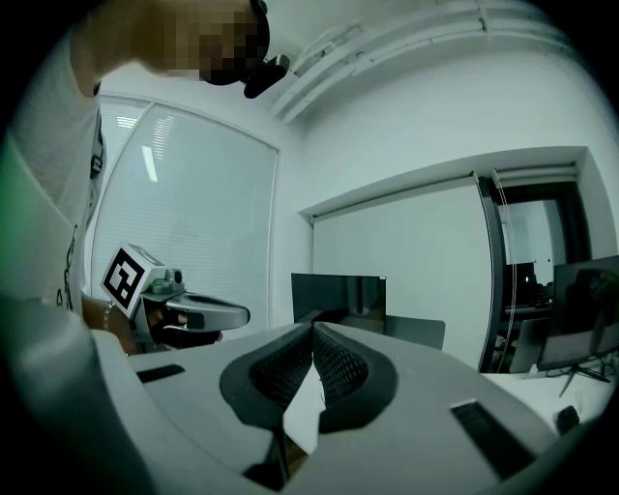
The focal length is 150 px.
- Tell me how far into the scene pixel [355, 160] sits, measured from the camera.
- 38.9 inches
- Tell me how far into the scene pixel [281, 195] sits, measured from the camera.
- 50.5 inches
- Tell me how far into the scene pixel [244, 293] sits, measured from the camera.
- 40.1 inches
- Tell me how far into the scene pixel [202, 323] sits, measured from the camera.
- 5.1 inches
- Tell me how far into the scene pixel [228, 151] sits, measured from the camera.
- 38.8 inches
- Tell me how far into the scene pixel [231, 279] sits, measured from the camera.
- 38.3 inches
